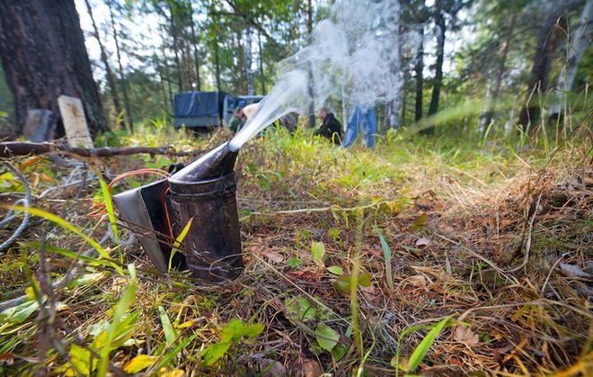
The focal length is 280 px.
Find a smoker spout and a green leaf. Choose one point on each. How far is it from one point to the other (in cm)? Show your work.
Smoker spout: pixel (207, 166), depth ≈ 39.3 cm
Green leaf: pixel (110, 208), depth ≈ 36.8 cm
Offset across the image ≈ 13.2 cm
Depth offset = 39.3 - 36.8 = 2.5 cm
Straight-line distance = √(offset across the image² + depth offset²) = √(13.2² + 2.5²) = 13.4 cm
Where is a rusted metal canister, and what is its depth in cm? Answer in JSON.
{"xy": [208, 215], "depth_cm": 39.4}
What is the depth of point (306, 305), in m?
0.370
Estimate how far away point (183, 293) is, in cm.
39.2
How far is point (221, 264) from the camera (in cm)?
40.9
